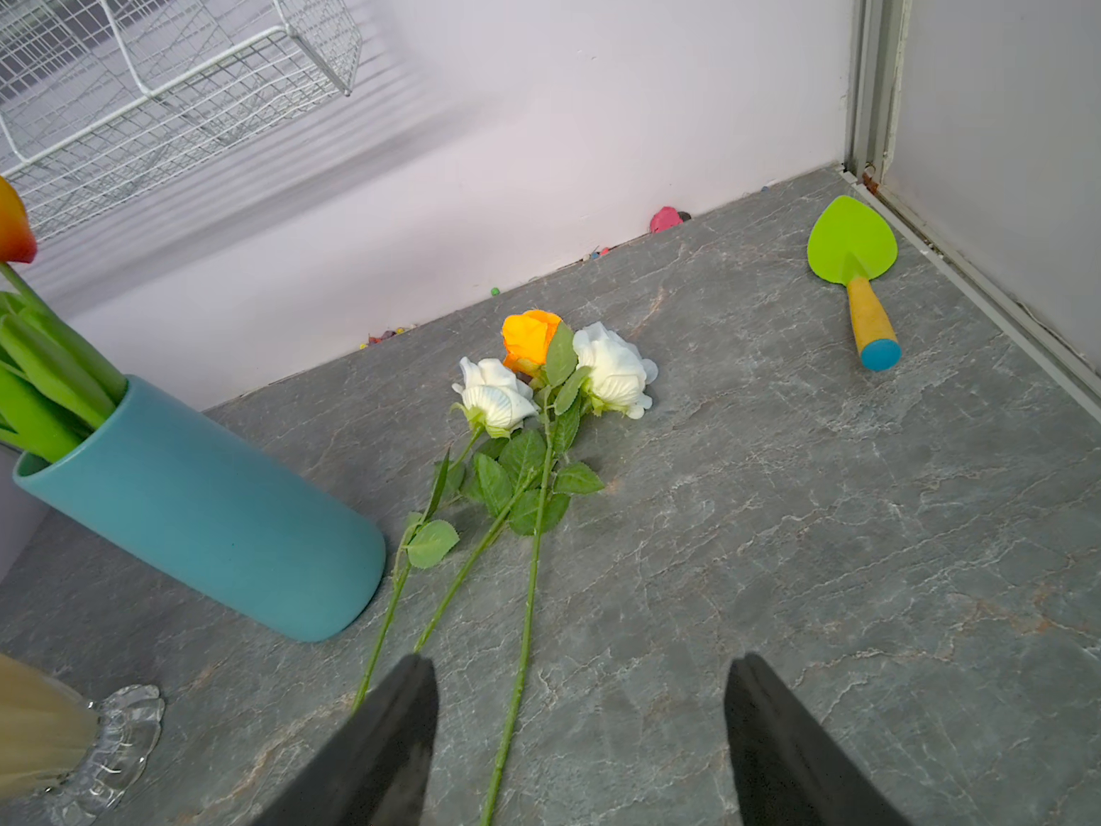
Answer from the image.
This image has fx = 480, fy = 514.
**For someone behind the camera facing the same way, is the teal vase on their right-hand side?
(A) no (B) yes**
(A) no

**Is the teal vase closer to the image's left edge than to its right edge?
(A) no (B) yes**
(B) yes

